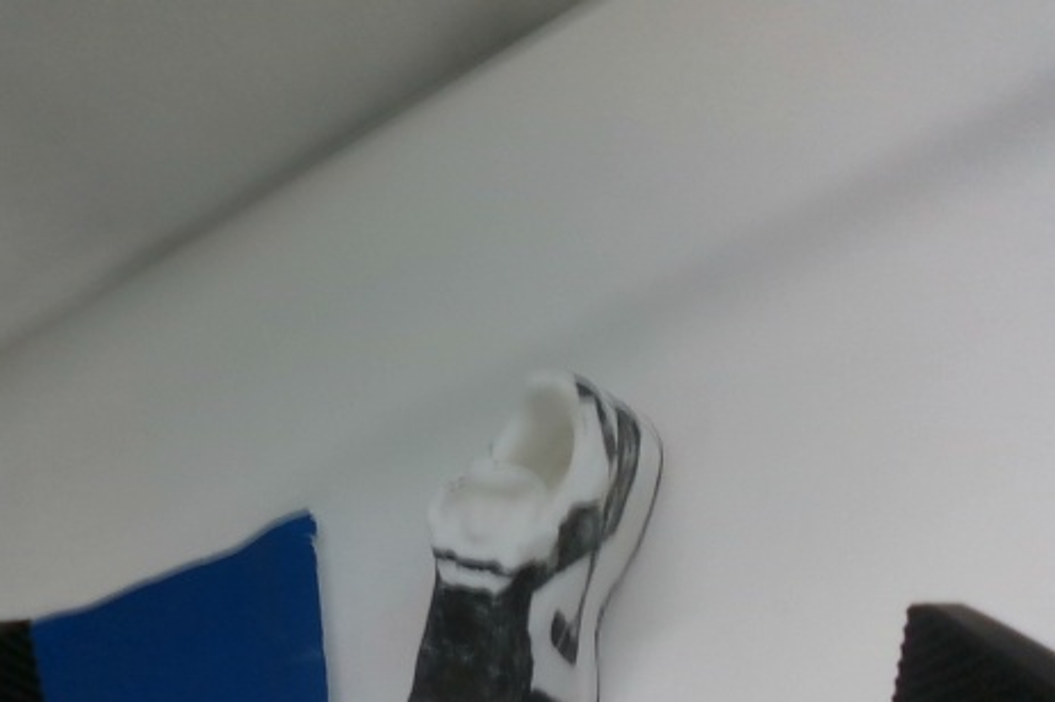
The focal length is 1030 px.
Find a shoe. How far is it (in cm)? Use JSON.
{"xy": [522, 605], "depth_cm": 30.3}
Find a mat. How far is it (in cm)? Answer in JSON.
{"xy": [201, 671], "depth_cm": 42.1}
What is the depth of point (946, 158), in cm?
36.8
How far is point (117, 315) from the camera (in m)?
0.58
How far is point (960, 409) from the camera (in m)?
0.32
